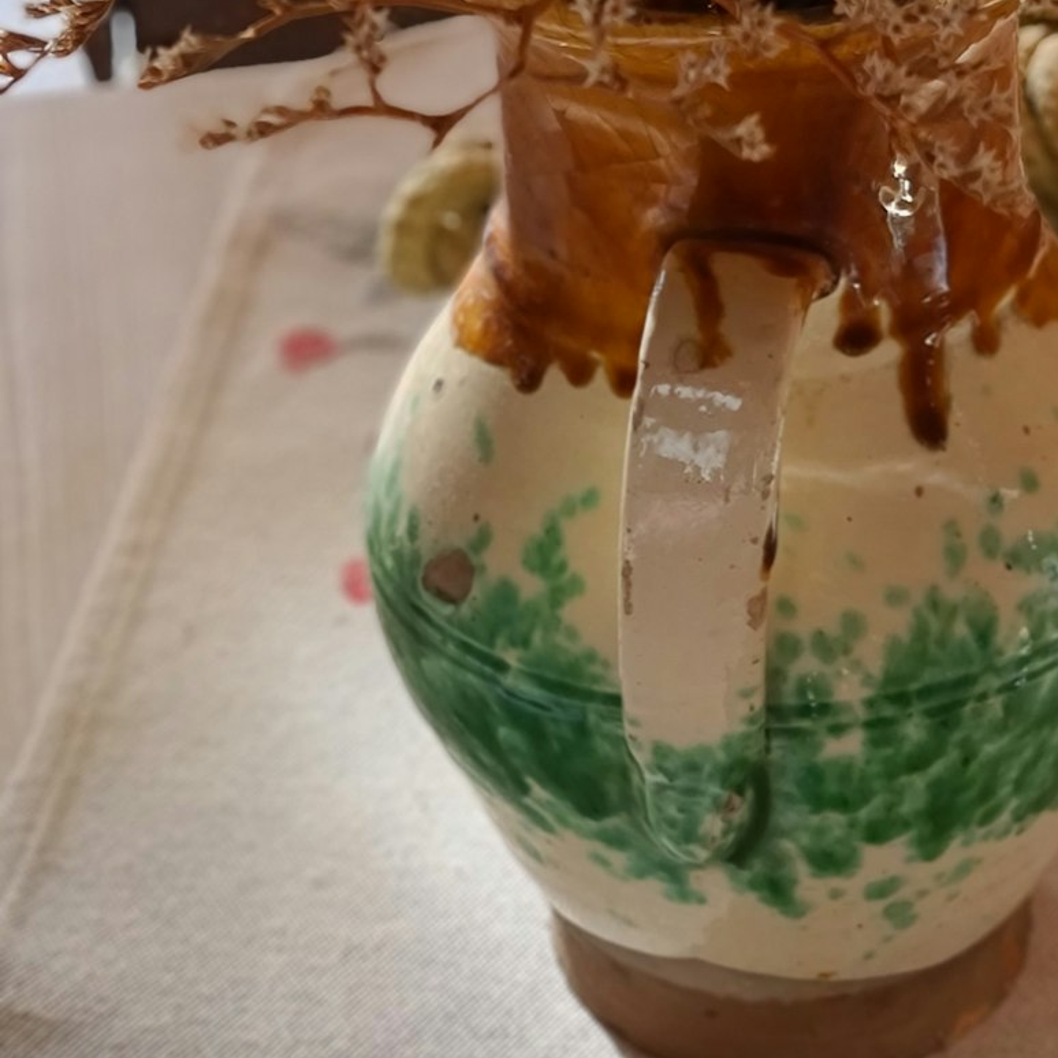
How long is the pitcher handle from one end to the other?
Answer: Approximately 111 mm.
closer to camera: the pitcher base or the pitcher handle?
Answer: The pitcher handle.
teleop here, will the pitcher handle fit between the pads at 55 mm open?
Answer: Yes.
